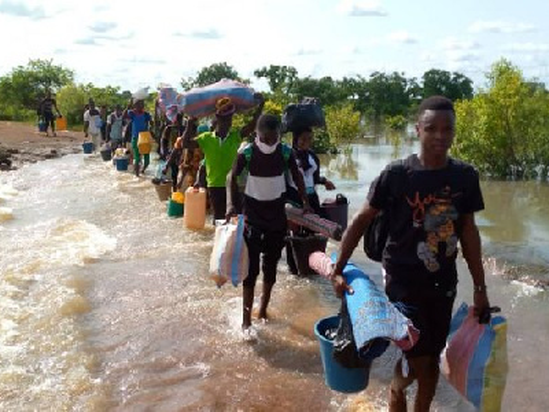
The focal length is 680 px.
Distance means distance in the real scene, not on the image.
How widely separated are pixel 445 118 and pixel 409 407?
194 cm

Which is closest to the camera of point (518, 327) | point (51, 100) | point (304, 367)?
point (304, 367)

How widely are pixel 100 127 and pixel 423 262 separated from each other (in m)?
19.3

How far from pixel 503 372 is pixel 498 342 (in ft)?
0.48

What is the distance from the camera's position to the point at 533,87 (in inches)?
614

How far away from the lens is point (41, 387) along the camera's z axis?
431cm

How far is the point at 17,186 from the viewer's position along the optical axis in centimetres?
1455

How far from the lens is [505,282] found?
278 inches

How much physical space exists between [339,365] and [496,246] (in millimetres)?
5980

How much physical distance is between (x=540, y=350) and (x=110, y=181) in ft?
36.4

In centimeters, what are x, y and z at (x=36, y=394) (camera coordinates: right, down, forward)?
(-148, 117, 421)

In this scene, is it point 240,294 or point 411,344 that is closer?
point 411,344

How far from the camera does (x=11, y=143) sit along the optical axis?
72.7 ft

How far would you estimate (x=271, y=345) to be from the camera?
5.07 meters

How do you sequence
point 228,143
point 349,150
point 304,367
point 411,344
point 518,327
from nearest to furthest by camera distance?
point 411,344 < point 304,367 < point 518,327 < point 228,143 < point 349,150

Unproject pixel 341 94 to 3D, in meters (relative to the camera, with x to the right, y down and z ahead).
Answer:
(5.27, -8.86, 53.74)

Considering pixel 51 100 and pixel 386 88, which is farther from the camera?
pixel 386 88

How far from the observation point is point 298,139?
632 centimetres

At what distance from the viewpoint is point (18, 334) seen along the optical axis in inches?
208

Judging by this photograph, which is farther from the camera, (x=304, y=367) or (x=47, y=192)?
(x=47, y=192)

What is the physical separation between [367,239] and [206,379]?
177cm

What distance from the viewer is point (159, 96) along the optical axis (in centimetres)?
1124

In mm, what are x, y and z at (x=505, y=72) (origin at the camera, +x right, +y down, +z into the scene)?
(5020, -2905, 14724)
